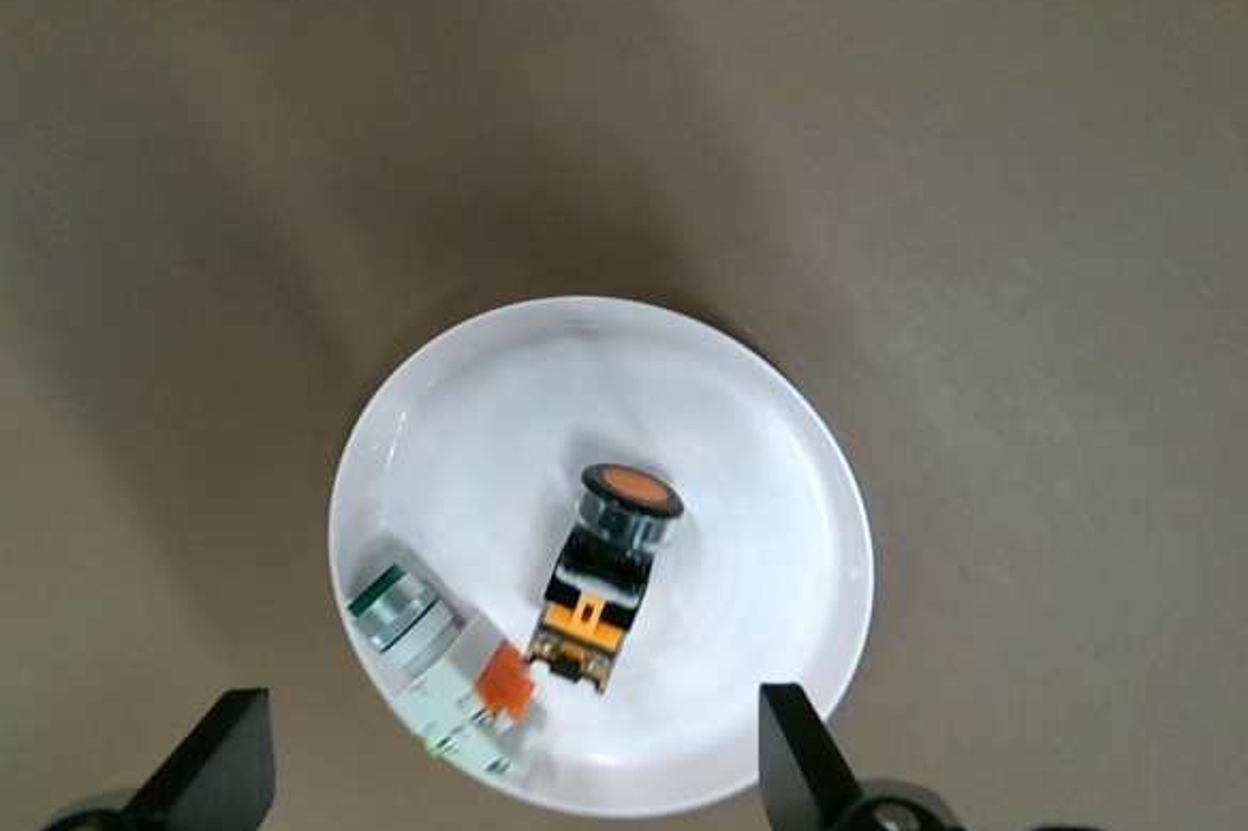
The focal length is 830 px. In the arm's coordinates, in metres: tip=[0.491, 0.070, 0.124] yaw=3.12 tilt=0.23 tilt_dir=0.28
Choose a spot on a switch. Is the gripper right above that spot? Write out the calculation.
Switch: pixel (607, 575)
Spot straight below the gripper: (598, 535)
Error right in the picture ≈ 0.003 m
Error up in the picture ≈ -0.010 m
Picture right, in the arm's axes = (cos(yaw), sin(yaw)) = (cos(3.12), sin(3.12)) = (-1.000, 0.022)
Picture up, in the arm's axes = (-sin(yaw), cos(yaw)) = (-0.022, -1.000)
Move = error right * picture right + error up * picture up = 0.003 * (-1.000, 0.022) + (-0.010) * (-0.022, -1.000) = (-0.003, 0.010) m
Target = tip + move = (0.491, 0.070) + (-0.003, 0.010) = (0.488, 0.080) m
Length of the move = sqrt((-0.003)^2 + 0.010^2) = 0.010 m
Lined up (within 0.02 m)? 0.010 < 0.02, so yes
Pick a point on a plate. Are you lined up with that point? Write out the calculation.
Plate: pixel (757, 503)
Spot straight below the gripper: (598, 535)
Error right in the picture ≈ 0.048 m
Error up in the picture ≈ 0.006 m
Picture right, in the arm's axes = (cos(yaw), sin(yaw)) = (cos(3.12), sin(3.12)) = (-1.000, 0.022)
Picture up, in the arm's axes = (-sin(yaw), cos(yaw)) = (-0.022, -1.000)
Move = error right * picture right + error up * picture up = 0.048 * (-1.000, 0.022) + 0.006 * (-0.022, -1.000) = (-0.048, -0.005) m
Target = tip + move = (0.491, 0.070) + (-0.048, -0.005) = (0.443, 0.065) m
Length of the move = sqrt((-0.048)^2 + (-0.005)^2) = 0.048 m
Lined up (within 0.02 m)? 0.048 >= 0.02, so no
